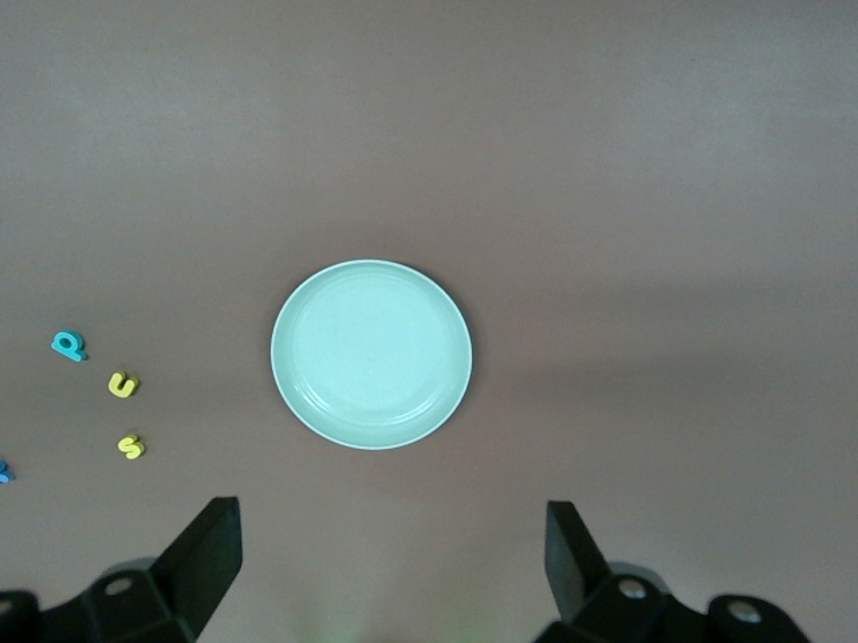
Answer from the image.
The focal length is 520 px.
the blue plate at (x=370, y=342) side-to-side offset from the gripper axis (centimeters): 4.8 left
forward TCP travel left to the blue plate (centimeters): 36.8
